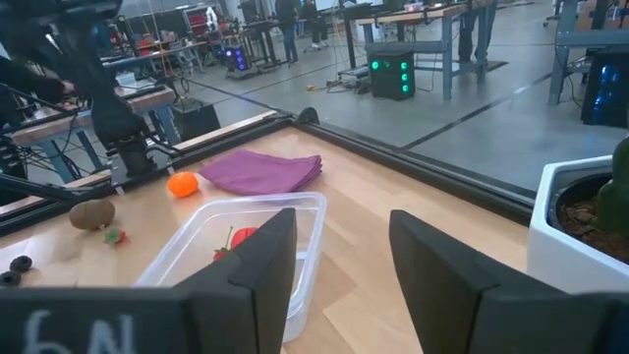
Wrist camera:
Which one is farther, camera-wise: the point at (409, 30) or the point at (597, 22)?
a. the point at (409, 30)
b. the point at (597, 22)
-> a.
What's the depth to the point at (562, 58)?
a. 261 cm
b. 424 cm
-> a.
Tell me the distance from the camera to the point at (366, 111).
a. 629 cm
b. 2049 cm
c. 1135 cm
d. 349 cm
-> d.
Is the point at (467, 128) located more distant from the camera compared to the point at (361, 207)?
a. No
b. Yes
-> b.
